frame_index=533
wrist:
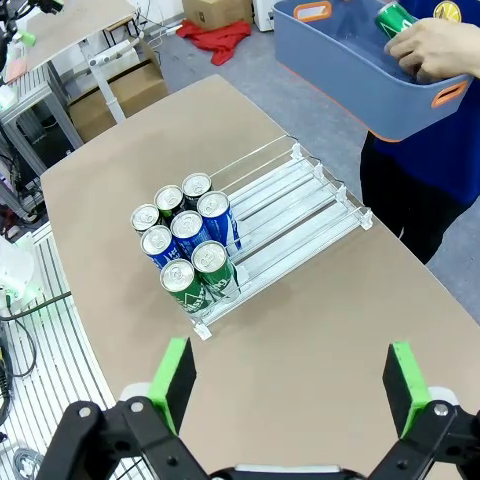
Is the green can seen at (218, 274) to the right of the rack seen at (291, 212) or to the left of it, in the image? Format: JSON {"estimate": "left"}
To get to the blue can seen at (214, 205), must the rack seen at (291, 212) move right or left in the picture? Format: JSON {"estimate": "left"}
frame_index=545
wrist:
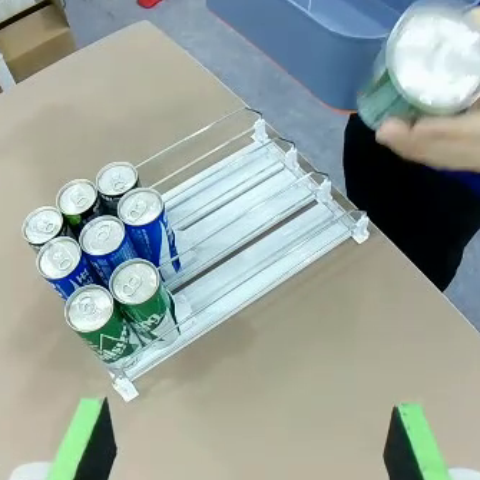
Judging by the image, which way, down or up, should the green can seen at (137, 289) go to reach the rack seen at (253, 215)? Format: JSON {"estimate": "up"}
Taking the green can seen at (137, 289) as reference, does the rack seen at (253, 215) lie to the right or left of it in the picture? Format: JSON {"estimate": "right"}
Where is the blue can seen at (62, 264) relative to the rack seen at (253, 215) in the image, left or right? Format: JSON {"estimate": "left"}
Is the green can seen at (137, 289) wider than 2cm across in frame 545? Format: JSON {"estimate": true}
